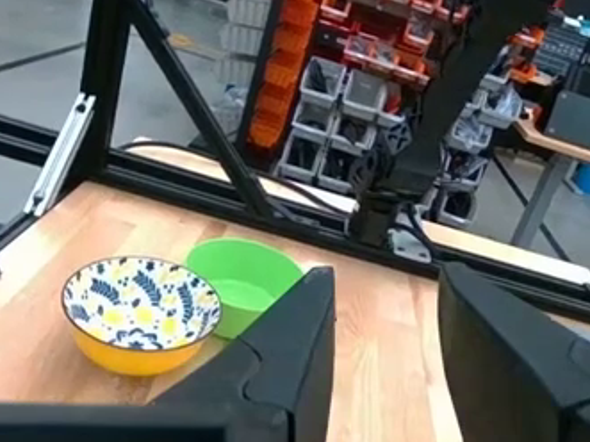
How far away from the viewer does pixel x=375, y=193 sit? No need to be exact. -> Pixel x=375, y=193 sits about 70 centimetres away.
Which has more distance from the camera: pixel x=458, y=307 or pixel x=407, y=268? -> Pixel x=407, y=268, it's more distant.
Need depth of pixel x=111, y=31 from the camera. No need to be exact. -> It's about 66 centimetres away.
